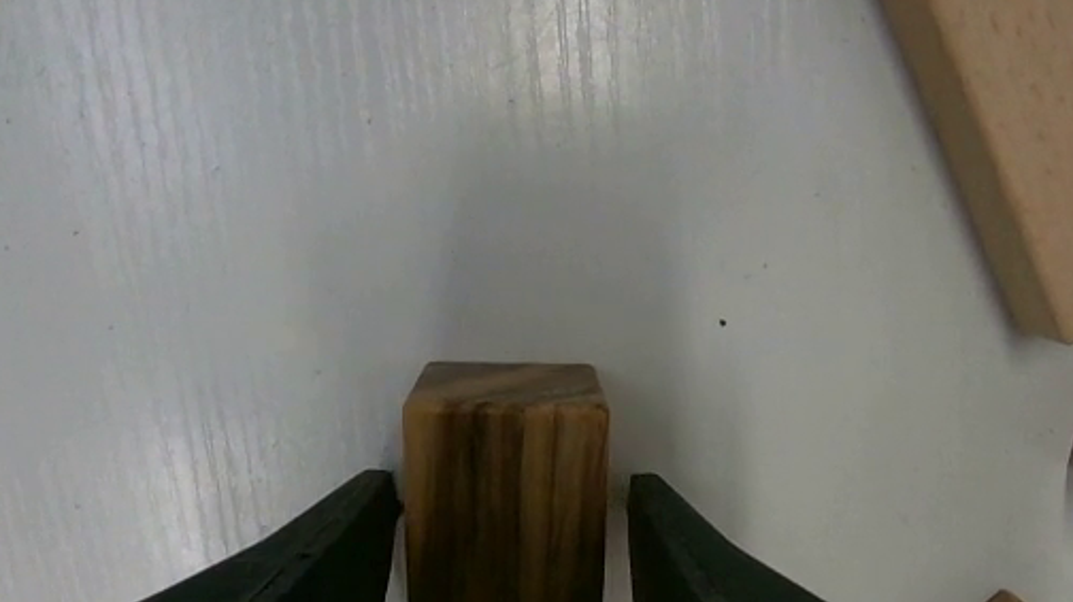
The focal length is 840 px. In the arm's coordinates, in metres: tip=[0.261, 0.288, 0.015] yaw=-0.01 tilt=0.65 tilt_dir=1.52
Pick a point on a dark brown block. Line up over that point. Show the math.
Dark brown block: at (505, 441)
Where the gripper would land: (507, 490)
Error right in the image: about 0.000 m
Error up in the image: about 0.017 m
Image right, in the arm's axes = (cos(yaw), sin(yaw)) = (cos(-0.01), sin(-0.01)) = (1.000, -0.010)
Image up, in the arm's axes = (-sin(yaw), cos(yaw)) = (0.010, 1.000)
Move = error right * image right + error up * image up = 0.000 * (1.000, -0.010) + 0.017 * (0.010, 1.000) = (0.000, 0.017) m
Target = tip + move = (0.261, 0.288) + (0.000, 0.017) = (0.261, 0.305) m
Length of the move = sqrt(0.000^2 + 0.017^2) = 0.017 m
Lined up before moving (within 0.02 m)? 0.017 < 0.02, so yes
